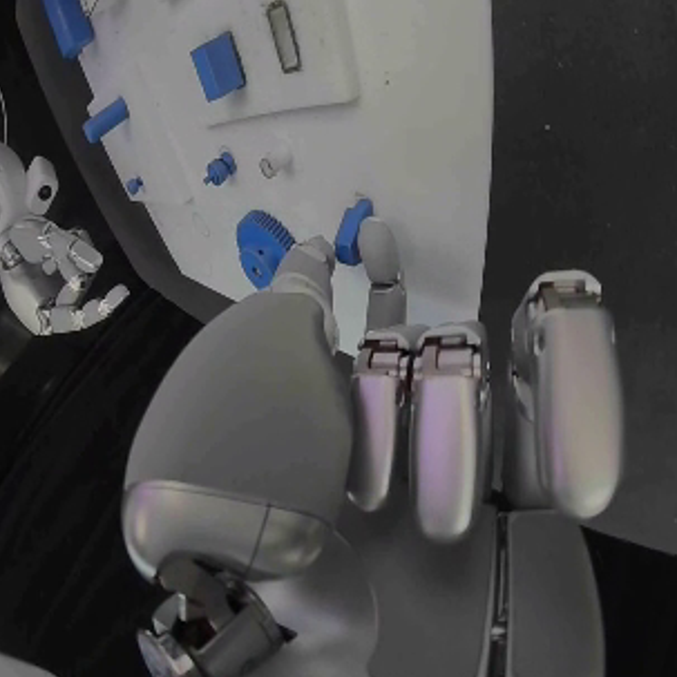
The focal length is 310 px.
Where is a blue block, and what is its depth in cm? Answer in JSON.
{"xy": [217, 61], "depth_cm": 11.3}
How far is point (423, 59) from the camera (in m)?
0.089
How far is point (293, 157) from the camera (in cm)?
15.3
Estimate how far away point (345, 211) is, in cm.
14.1
